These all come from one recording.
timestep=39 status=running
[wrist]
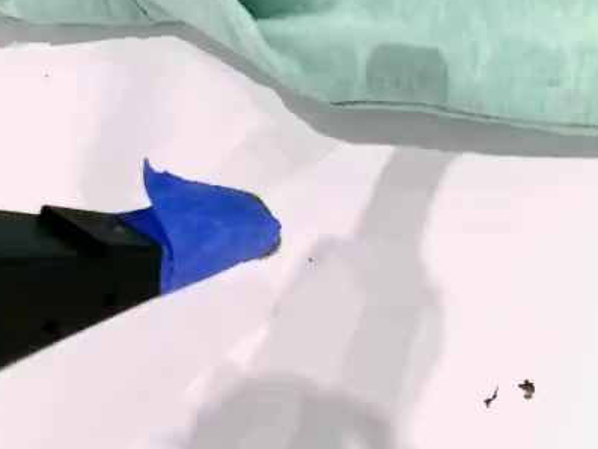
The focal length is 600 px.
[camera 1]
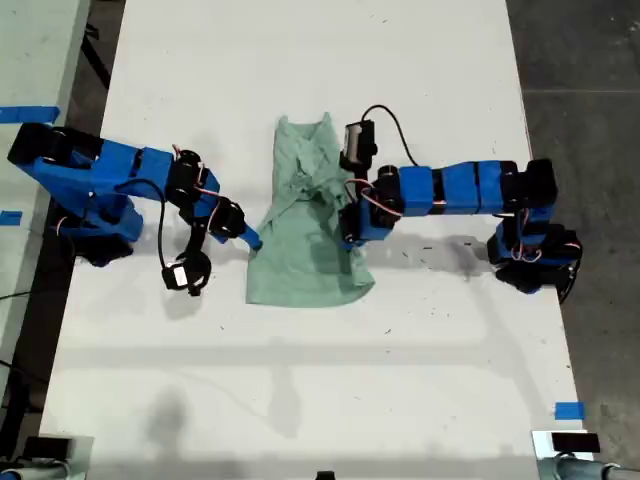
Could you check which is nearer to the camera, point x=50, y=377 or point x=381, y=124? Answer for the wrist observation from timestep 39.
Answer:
Point x=381, y=124
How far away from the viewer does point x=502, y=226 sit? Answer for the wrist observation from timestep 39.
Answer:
129 mm
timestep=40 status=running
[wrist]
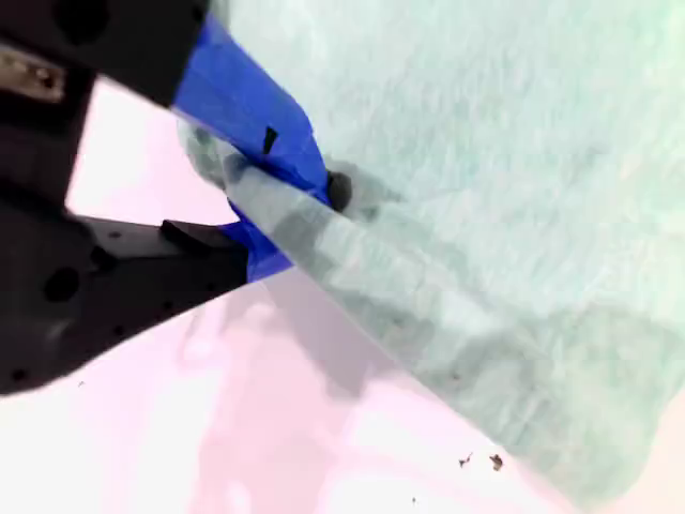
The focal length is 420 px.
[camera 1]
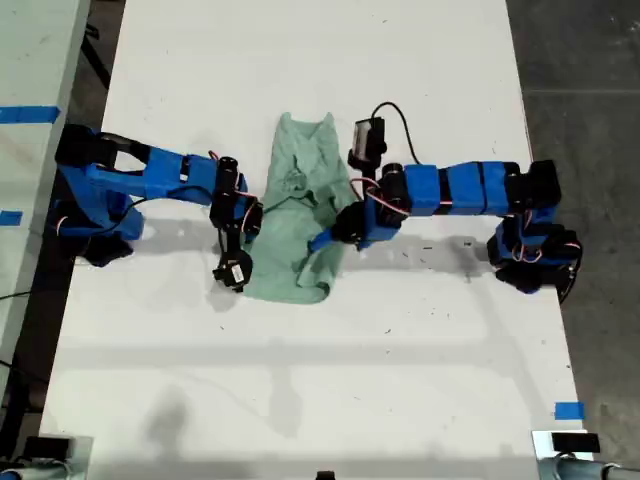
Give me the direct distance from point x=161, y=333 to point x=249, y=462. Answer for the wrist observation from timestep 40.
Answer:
67 mm
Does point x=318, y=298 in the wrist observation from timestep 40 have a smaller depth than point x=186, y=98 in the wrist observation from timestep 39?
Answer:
Yes
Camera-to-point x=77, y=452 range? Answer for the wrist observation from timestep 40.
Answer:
196 mm
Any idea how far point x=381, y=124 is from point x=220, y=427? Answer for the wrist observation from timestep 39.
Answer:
88 mm
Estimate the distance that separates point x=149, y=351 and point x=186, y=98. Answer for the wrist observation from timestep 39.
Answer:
84 mm
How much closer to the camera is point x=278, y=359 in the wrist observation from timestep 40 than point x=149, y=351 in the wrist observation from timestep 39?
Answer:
35 mm
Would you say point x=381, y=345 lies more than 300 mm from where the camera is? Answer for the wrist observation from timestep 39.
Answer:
No
